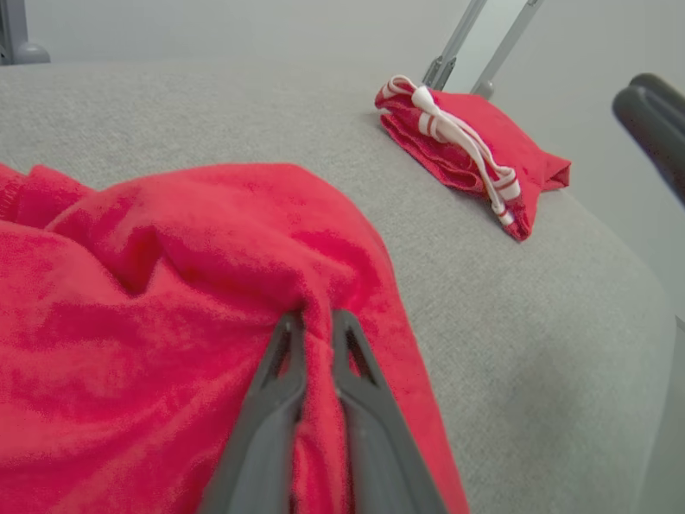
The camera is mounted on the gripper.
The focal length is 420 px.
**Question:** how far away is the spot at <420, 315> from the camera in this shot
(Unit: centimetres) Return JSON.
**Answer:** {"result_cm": 25.2}

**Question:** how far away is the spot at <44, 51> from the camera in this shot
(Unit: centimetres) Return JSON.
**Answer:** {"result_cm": 54.6}

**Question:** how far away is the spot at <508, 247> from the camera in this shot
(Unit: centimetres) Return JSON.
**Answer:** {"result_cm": 35.1}

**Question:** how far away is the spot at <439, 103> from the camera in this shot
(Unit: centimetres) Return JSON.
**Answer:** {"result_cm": 41.5}

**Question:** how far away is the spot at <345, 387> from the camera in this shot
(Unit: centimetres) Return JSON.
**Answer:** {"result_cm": 7.8}

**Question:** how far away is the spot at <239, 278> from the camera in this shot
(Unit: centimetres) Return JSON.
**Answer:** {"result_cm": 10.1}

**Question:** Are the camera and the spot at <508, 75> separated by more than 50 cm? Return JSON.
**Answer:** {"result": true}

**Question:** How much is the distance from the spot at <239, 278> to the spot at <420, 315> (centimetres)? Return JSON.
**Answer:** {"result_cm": 17.0}

